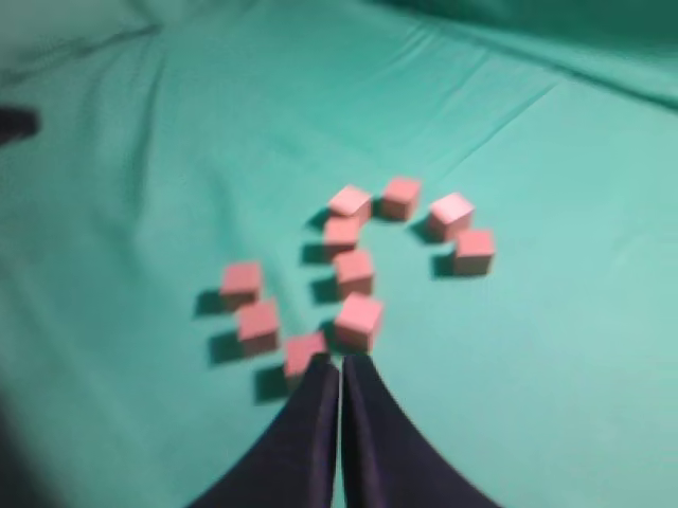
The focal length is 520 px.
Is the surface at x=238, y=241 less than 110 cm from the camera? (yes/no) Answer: yes
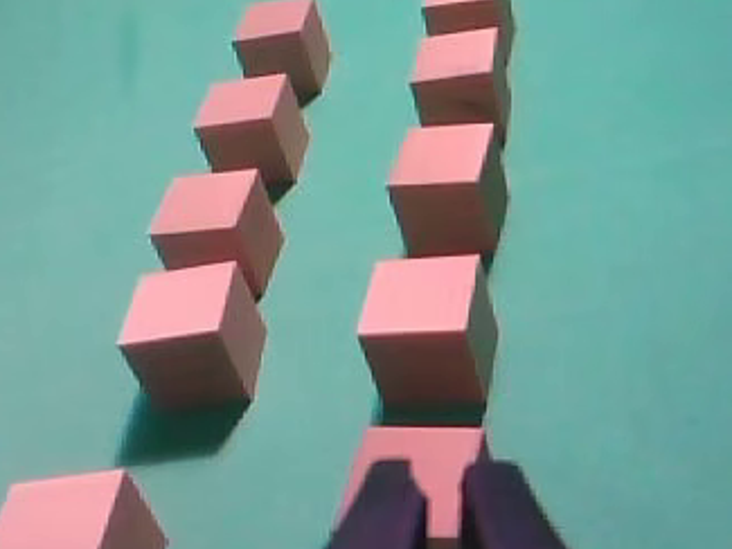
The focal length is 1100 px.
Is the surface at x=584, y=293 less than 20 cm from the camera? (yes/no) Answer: no
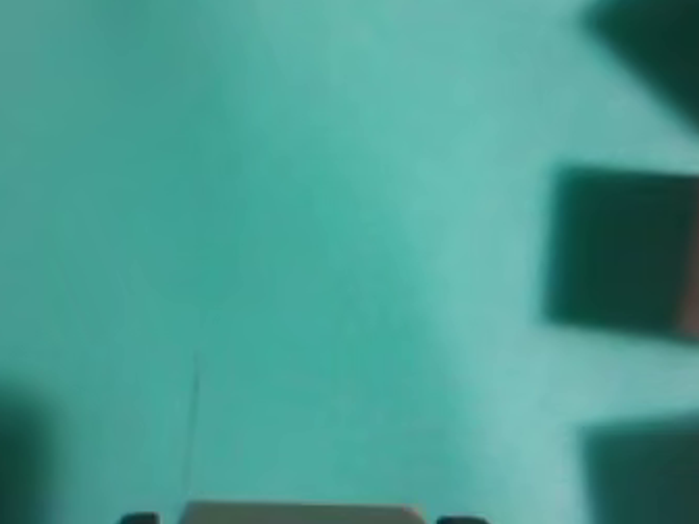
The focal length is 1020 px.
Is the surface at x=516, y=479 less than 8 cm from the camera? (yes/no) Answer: no
